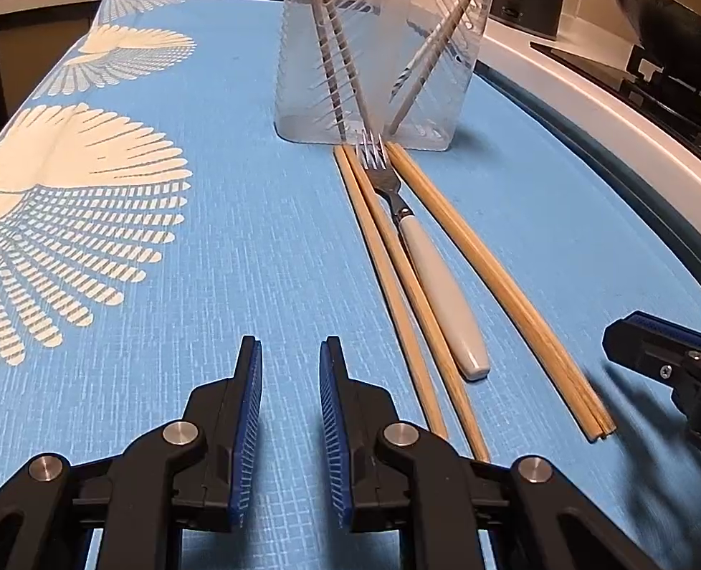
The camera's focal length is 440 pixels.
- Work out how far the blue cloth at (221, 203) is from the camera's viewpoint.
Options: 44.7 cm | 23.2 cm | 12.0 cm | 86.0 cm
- 23.2 cm
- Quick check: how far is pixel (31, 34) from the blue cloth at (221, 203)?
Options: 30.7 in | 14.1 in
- 30.7 in
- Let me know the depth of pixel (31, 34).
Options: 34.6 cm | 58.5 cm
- 58.5 cm
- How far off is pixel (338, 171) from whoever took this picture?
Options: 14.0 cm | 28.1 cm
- 28.1 cm
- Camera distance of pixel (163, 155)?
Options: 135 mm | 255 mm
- 255 mm
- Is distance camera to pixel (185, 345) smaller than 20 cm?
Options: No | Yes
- Yes
